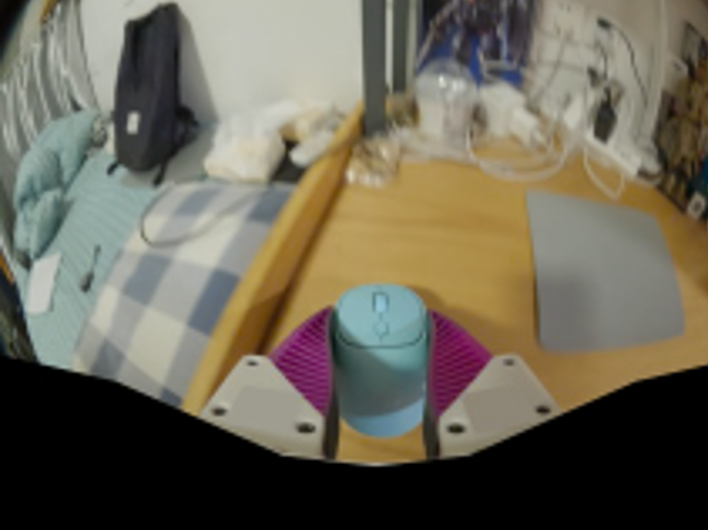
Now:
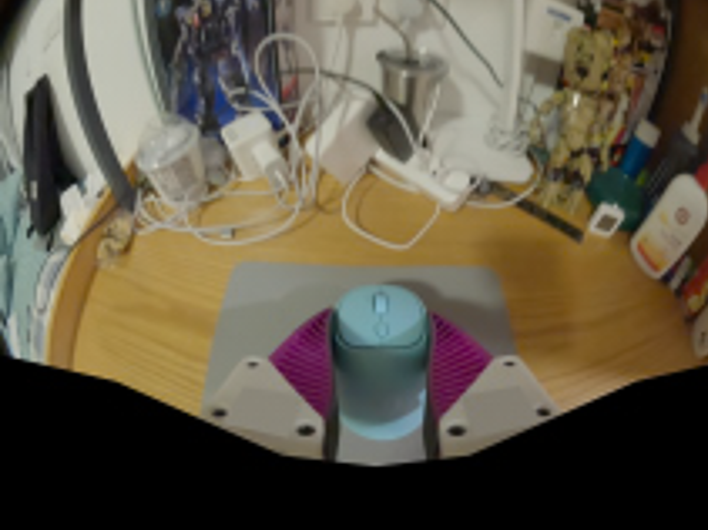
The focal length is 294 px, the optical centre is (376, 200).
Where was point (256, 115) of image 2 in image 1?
[506, 87]
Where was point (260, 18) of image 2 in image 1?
[525, 17]
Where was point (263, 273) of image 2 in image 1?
[548, 200]
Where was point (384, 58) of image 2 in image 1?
[591, 72]
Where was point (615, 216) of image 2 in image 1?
[701, 203]
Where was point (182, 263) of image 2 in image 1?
[476, 187]
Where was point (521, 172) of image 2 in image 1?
[655, 166]
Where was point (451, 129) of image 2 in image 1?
hidden
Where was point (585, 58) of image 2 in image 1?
[691, 98]
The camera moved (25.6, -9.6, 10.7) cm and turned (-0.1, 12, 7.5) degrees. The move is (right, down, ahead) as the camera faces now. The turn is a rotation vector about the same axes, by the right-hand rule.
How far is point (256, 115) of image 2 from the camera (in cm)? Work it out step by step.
Match in image 1: (506, 87)
Lens distortion: too large to triangulate
Depth ≈ 35.5 cm
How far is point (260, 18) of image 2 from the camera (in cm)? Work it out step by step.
Match in image 1: (525, 17)
Lens distortion: too large to triangulate
Depth ≈ 27.7 cm
